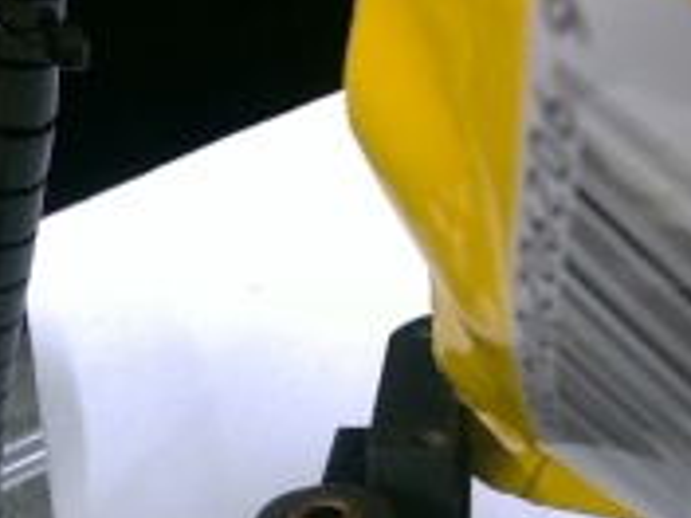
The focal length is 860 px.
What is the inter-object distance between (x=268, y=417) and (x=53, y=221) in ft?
0.57

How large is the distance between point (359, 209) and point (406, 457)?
0.26m

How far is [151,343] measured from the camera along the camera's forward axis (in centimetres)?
32.4

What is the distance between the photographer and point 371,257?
320mm

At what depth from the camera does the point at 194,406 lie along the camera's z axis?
0.29m

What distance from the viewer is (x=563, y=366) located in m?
0.07

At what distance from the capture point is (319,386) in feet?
0.92

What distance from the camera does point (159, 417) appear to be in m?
0.29

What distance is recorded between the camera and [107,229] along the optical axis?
0.39 m

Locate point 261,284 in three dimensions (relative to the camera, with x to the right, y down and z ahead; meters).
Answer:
(-0.030, 0.010, 0.328)

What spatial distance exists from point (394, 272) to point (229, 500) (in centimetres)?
10.0

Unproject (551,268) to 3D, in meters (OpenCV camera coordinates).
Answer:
(0.015, 0.001, 0.062)

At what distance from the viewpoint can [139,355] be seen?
321 millimetres

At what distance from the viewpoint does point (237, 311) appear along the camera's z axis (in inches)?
12.63

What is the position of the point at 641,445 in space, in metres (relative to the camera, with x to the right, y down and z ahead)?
(0.023, 0.015, 0.064)

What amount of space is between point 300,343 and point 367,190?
81 millimetres

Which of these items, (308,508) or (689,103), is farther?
(308,508)

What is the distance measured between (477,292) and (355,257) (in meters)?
0.25

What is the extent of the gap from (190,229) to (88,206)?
0.06 meters
